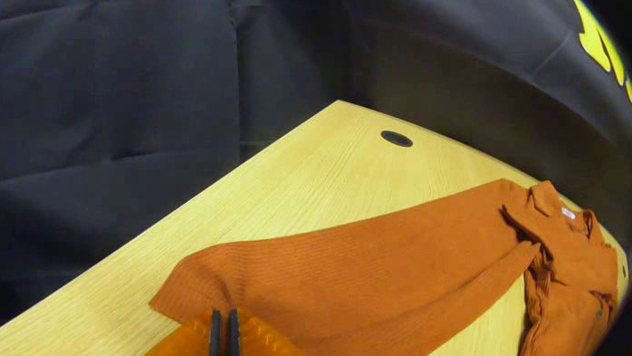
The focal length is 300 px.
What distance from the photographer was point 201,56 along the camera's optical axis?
45.0 cm

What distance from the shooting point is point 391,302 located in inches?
6.61

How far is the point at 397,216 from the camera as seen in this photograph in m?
0.250

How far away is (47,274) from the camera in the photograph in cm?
40.5

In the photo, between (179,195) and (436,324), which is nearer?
(436,324)

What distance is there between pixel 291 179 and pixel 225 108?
0.337 metres

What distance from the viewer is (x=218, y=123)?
537mm

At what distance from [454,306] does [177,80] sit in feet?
1.739

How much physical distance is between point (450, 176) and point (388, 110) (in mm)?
224

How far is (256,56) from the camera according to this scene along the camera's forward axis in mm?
501

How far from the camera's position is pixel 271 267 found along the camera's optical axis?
6.72 inches

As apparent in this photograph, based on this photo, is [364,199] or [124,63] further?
[124,63]

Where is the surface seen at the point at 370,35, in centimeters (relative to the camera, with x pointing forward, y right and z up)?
(47.3, 12.0, 29.2)

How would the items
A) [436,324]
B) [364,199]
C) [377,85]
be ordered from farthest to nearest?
[377,85]
[364,199]
[436,324]

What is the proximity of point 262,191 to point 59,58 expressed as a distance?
0.423 m

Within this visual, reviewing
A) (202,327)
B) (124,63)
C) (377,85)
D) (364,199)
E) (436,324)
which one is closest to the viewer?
(202,327)

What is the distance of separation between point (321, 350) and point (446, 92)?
51.0cm

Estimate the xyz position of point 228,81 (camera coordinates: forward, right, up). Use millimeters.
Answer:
(502, -154, 211)

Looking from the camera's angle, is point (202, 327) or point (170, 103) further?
point (170, 103)

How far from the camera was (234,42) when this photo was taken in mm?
471

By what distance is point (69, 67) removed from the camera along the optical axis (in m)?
0.308

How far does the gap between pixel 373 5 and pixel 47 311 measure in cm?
61.7

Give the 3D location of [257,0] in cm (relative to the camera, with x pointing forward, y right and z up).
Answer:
(44.2, -7.7, 37.9)
